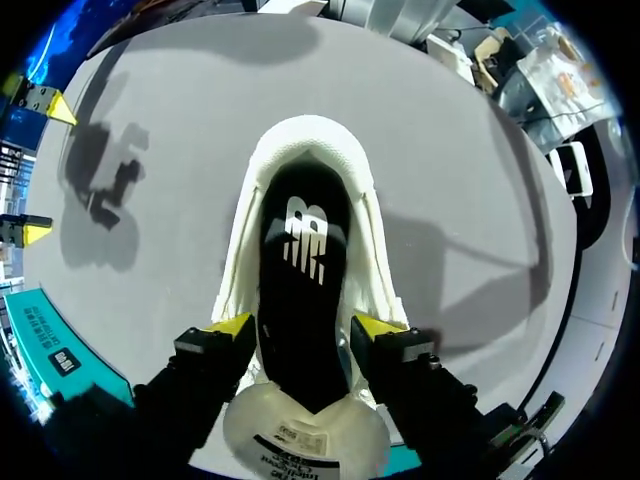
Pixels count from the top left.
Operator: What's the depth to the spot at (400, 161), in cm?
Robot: Roughly 19.5 cm
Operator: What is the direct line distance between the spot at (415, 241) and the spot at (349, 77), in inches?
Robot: Roughly 7.9 in
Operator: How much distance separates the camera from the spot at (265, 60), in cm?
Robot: Roughly 18.5 cm
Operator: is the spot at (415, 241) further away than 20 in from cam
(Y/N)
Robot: N
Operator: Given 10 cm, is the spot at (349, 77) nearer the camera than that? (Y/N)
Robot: N
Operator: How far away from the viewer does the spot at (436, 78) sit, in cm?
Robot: Roughly 19.9 cm
